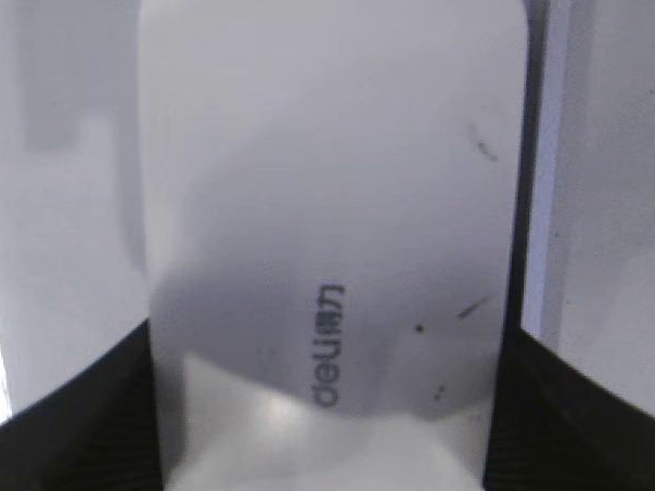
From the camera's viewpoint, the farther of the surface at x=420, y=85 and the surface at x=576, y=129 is the surface at x=576, y=129.
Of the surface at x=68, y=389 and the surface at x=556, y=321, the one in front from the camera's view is the surface at x=68, y=389.
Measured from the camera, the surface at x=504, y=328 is 10.0 cm away.
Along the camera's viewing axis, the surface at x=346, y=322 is 9.4 cm out.
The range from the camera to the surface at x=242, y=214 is 9.0 cm.
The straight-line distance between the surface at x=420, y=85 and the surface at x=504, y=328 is 4.8 cm.
